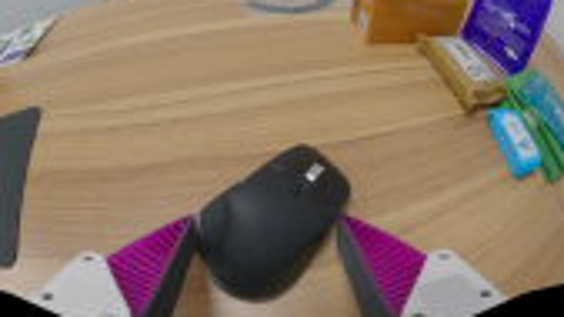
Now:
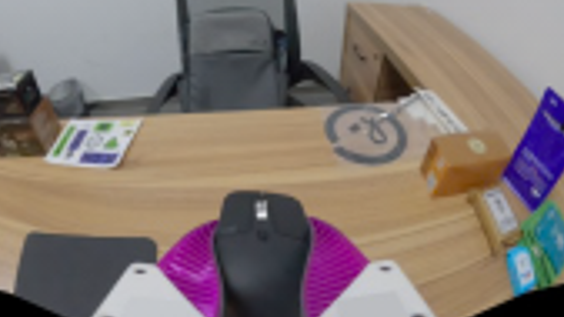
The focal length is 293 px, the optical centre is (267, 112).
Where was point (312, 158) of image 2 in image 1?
[219, 12]
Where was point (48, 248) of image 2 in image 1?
out of view
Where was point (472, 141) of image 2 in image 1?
out of view
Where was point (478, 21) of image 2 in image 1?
out of view
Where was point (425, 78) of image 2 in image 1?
out of view
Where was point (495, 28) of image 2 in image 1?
out of view
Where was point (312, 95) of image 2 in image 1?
hidden
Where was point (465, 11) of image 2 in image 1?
out of view
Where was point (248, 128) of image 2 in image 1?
out of view
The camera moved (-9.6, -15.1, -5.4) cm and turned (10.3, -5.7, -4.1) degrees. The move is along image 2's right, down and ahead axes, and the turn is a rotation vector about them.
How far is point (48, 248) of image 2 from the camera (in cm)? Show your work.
In image 1: out of view, so can't triangulate
Depth: about 31.6 cm
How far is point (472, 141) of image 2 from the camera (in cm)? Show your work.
In image 1: out of view, so can't triangulate
Depth: about 38.6 cm
